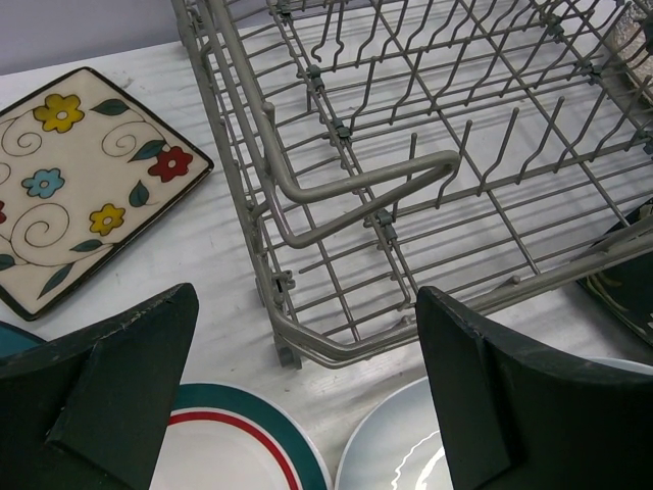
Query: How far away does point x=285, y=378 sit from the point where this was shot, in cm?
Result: 32.7 centimeters
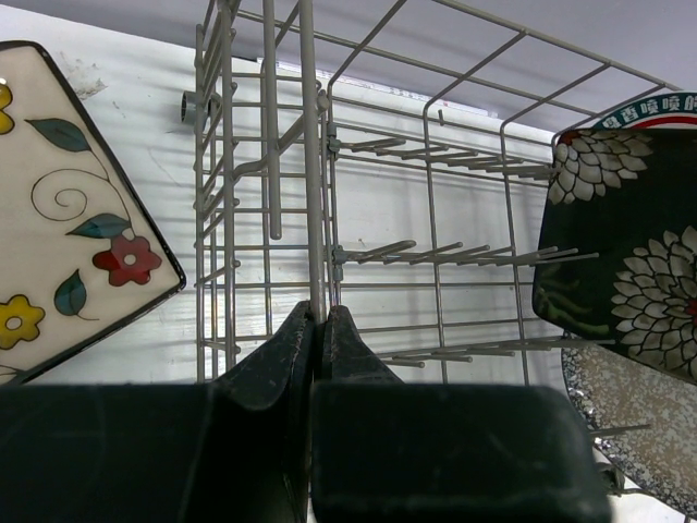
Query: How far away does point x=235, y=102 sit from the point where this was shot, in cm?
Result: 36.3 centimeters
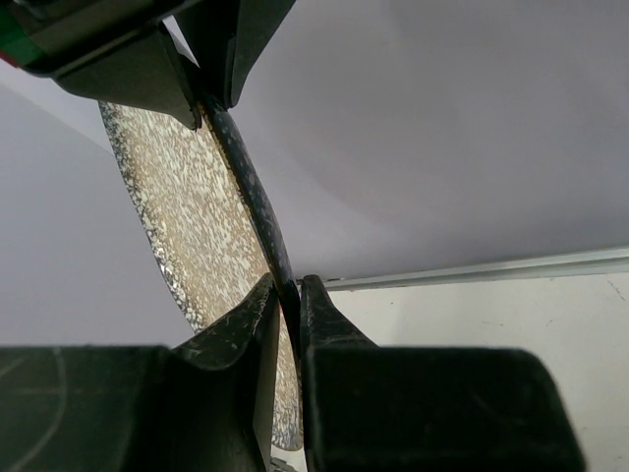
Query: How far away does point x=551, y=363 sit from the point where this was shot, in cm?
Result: 36.1 centimeters
